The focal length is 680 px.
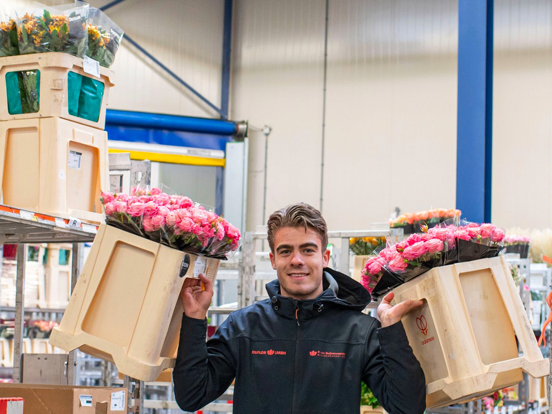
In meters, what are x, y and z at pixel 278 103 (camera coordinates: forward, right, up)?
(12.23, 0.04, 1.85)

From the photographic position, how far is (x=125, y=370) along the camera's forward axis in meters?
2.34

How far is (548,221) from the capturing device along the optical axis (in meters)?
10.2

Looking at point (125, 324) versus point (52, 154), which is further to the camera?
point (52, 154)

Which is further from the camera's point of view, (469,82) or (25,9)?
(469,82)

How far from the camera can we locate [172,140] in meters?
11.7

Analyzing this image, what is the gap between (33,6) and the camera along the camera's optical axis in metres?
3.27

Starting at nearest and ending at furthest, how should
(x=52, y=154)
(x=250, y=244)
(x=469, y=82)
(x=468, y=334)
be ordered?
(x=468, y=334) < (x=52, y=154) < (x=250, y=244) < (x=469, y=82)

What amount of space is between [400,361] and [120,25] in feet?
35.5

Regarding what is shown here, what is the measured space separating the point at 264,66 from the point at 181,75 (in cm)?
150

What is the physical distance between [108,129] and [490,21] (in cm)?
657

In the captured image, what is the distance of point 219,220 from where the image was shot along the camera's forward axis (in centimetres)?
250

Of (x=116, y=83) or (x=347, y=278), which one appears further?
(x=116, y=83)

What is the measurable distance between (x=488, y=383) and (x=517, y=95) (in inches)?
364

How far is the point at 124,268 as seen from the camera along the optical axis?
2428 millimetres

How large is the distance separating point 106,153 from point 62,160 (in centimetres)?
32

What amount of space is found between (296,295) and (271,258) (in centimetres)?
20

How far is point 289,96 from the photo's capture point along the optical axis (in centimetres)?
1216

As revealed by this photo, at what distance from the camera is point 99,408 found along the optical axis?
2.77 metres

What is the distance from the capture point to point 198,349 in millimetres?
2430

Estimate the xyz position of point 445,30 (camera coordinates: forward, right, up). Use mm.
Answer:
(11289, 2793, 2922)

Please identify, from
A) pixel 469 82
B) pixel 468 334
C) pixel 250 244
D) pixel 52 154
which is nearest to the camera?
pixel 468 334

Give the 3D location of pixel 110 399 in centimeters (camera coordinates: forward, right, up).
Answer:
(282, -68, -79)
